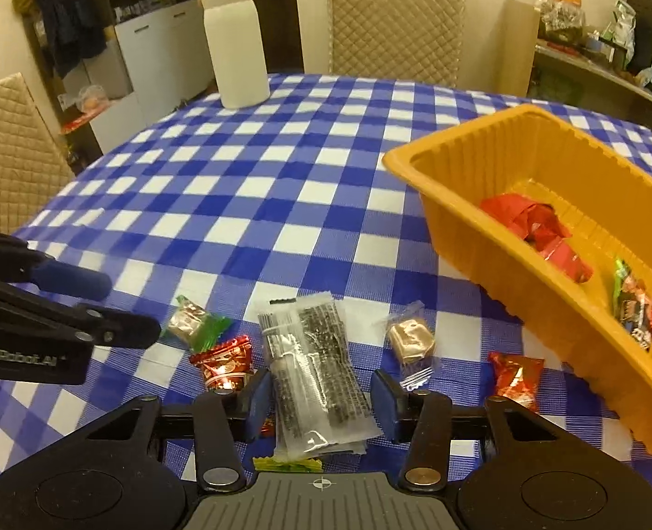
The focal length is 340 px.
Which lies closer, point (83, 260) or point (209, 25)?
point (83, 260)

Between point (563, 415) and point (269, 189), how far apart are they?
0.267 meters

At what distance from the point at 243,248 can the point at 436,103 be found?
0.318m

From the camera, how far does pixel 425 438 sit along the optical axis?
0.067 metres

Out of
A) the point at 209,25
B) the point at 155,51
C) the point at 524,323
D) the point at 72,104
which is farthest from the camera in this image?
the point at 155,51

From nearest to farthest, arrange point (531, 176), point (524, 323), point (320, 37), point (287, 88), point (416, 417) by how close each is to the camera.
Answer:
point (416, 417) → point (524, 323) → point (531, 176) → point (287, 88) → point (320, 37)

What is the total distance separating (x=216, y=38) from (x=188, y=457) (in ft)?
1.437

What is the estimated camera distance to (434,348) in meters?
0.178

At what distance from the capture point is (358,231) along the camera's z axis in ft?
0.793

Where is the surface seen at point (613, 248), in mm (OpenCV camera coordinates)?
(248, -21, 221)

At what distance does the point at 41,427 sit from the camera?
0.490ft

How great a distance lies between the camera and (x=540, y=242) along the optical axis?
0.199m

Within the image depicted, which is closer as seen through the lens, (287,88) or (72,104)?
(287,88)

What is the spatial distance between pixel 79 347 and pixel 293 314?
0.323ft

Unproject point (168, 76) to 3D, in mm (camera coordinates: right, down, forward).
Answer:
(-1100, -1358, 1996)

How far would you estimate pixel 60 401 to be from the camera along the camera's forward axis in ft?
0.535

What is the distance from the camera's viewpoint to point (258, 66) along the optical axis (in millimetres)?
392

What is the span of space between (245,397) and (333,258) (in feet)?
0.468

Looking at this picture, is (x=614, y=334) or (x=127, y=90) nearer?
(x=614, y=334)

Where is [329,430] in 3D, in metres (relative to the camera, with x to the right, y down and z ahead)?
(0.001, 0.062, 0.120)

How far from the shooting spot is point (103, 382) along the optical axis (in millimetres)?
173

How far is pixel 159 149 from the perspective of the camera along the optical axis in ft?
1.201

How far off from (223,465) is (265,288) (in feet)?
0.519
